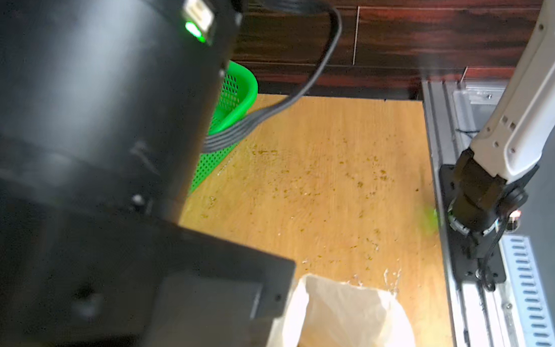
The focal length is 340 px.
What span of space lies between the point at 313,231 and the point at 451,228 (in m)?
0.210

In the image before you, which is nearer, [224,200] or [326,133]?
[224,200]

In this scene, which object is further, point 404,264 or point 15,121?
point 404,264

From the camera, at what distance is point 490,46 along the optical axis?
62.1 cm

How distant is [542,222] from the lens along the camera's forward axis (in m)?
0.483

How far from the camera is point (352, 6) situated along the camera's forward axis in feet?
2.011

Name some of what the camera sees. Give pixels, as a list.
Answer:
- green perforated basket [227, 114]

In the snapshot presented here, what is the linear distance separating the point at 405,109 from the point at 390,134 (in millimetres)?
73

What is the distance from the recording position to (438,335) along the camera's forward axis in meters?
0.410

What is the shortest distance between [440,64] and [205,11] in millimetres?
700

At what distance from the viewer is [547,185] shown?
1.706ft

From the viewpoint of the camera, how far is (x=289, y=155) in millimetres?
613

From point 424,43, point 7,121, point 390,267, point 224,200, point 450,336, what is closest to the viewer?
point 7,121

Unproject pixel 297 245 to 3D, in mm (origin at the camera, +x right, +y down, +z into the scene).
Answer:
(33, 104, 507)

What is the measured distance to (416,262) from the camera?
472 millimetres

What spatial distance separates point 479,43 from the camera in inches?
24.42

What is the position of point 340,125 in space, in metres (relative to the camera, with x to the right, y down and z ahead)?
(0.123, -0.083, 0.649)

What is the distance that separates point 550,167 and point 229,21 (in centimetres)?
66.3
